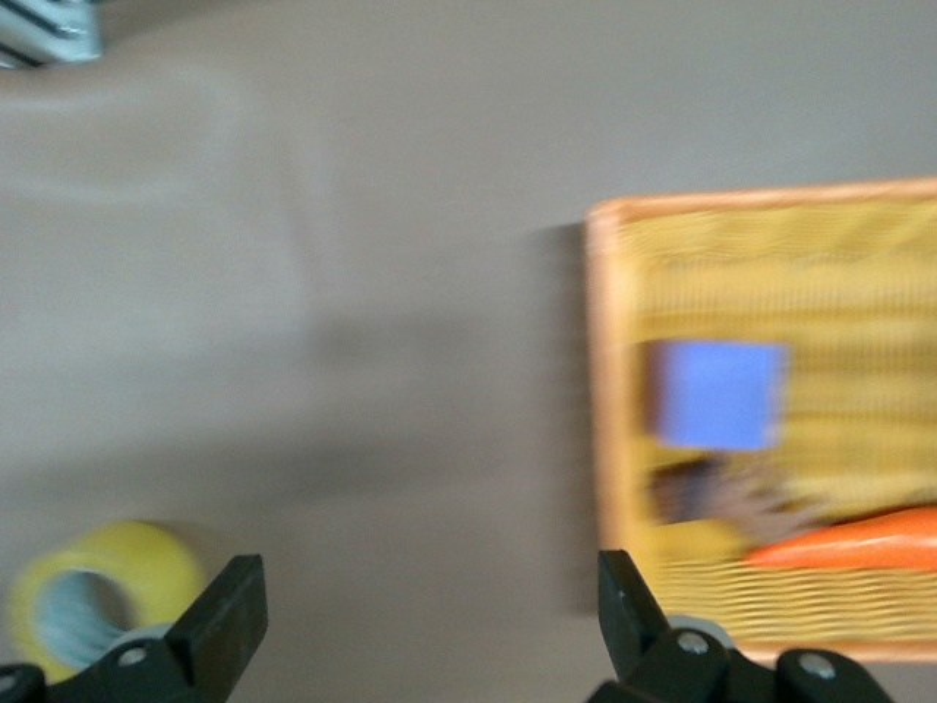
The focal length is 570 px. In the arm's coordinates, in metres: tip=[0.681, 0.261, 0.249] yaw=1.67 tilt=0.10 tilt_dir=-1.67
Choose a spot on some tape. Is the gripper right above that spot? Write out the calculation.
Tape: at (128, 567)
Spot straight below the gripper: (487, 405)
Offset right in the image: about -0.234 m
Offset up in the image: about -0.098 m
Image right, in the arm's axes = (cos(yaw), sin(yaw)) = (cos(1.67), sin(1.67)) = (-0.099, 0.995)
Image up, in the arm's axes = (-sin(yaw), cos(yaw)) = (-0.995, -0.099)
Move = offset right * image right + offset up * image up = -0.234 * (-0.099, 0.995) + (-0.098) * (-0.995, -0.099) = (0.121, -0.223) m
New position = tip + move = (0.681, 0.261) + (0.121, -0.223) = (0.802, 0.038) m
Distance to move = sqrt(0.121^2 + (-0.223)^2) = 0.254 m
Lined up (within 0.02 m)? 0.254 >= 0.02, so no
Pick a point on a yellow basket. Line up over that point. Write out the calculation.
Yellow basket: at (824, 270)
Spot straight below the gripper: (487, 405)
Offset right in the image: about 0.228 m
Offset up in the image: about 0.092 m
Image right, in the arm's axes = (cos(yaw), sin(yaw)) = (cos(1.67), sin(1.67)) = (-0.099, 0.995)
Image up, in the arm's axes = (-sin(yaw), cos(yaw)) = (-0.995, -0.099)
Move = offset right * image right + offset up * image up = 0.228 * (-0.099, 0.995) + 0.092 * (-0.995, -0.099) = (-0.114, 0.218) m
New position = tip + move = (0.681, 0.261) + (-0.114, 0.218) = (0.567, 0.479) m
Distance to move = sqrt((-0.114)^2 + 0.218^2) = 0.246 m
Lined up before moving (within 0.02 m)? 0.246 >= 0.02, so no
